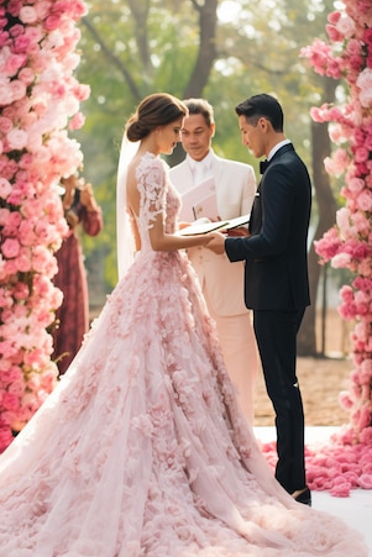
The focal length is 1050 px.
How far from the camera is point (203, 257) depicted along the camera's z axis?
555 cm

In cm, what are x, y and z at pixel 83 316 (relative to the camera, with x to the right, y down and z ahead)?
(-73, 27, 751)

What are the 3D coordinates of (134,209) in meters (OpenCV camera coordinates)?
(-0.23, -0.30, 4.62)

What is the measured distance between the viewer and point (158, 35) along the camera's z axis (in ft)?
59.9

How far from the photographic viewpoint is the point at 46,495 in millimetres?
4178

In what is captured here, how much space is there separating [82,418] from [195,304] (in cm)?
72

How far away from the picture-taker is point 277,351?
4726 mm

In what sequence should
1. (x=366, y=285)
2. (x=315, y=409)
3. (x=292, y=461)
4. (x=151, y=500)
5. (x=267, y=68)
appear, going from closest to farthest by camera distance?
(x=151, y=500) < (x=292, y=461) < (x=366, y=285) < (x=315, y=409) < (x=267, y=68)

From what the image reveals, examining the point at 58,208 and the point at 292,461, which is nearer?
the point at 292,461

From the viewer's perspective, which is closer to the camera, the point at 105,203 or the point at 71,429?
the point at 71,429

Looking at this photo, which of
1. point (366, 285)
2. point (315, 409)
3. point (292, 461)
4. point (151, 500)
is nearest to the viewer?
point (151, 500)

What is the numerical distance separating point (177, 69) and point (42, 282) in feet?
37.1

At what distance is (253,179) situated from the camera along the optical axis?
5.69 meters

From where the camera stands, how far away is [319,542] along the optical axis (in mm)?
4039

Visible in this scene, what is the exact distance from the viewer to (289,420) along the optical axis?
473 cm

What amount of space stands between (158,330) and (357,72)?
2408 mm

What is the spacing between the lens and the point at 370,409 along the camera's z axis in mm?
6102

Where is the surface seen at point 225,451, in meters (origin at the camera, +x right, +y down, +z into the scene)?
(0.16, 0.72, 4.42)

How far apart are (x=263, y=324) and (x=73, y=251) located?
3.02 metres

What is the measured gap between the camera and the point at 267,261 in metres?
4.69

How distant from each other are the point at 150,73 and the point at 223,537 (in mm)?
15022

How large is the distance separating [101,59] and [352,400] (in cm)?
1283

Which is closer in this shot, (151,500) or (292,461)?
(151,500)
